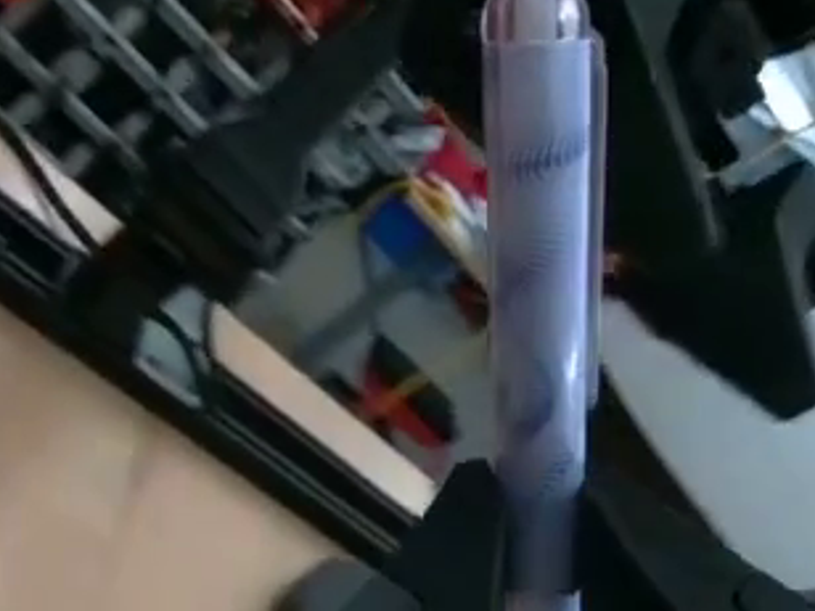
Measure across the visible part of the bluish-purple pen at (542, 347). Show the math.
Actual size ~ 1.2 cm
Edge pixels: (494, 349), (597, 346)
Apparent size = sqrt((597 - 494)**2 + (349 - 346)**2) = 103 px
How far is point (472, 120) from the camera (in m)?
0.19
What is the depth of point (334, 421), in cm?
74.5
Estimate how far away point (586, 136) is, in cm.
9.0
